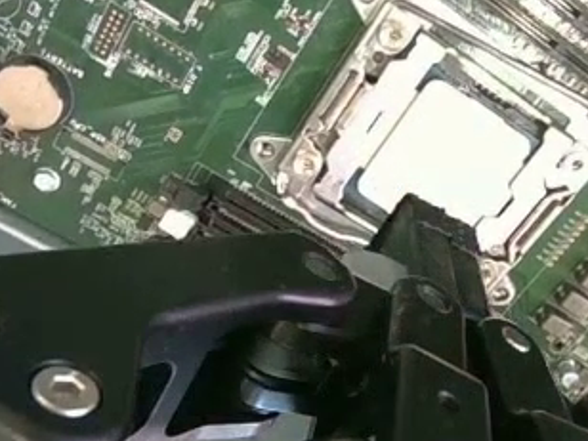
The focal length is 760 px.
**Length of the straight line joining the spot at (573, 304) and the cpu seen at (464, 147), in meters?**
Close to 0.072 meters.

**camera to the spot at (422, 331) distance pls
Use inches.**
I'd estimate 4.5 inches.

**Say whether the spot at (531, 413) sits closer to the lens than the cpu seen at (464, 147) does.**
Yes

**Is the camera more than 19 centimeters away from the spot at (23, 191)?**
Yes

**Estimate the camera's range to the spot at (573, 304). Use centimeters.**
Close to 25.3 centimeters.

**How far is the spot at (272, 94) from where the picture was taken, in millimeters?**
It's roughly 236 millimeters from the lens.

